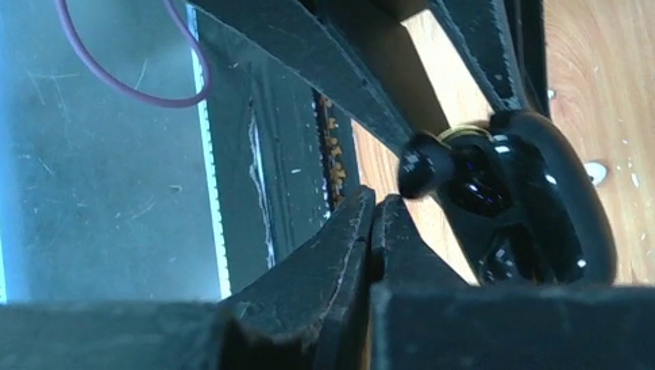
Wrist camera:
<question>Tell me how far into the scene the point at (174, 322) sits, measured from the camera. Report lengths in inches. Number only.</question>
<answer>1.4</answer>
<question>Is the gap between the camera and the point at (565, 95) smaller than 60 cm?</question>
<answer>Yes.</answer>
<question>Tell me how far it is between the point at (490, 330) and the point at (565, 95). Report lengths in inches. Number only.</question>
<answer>15.8</answer>
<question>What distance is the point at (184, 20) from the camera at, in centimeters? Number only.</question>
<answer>57.4</answer>
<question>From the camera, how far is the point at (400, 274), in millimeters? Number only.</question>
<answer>90</answer>
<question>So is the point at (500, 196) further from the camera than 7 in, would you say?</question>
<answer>No.</answer>
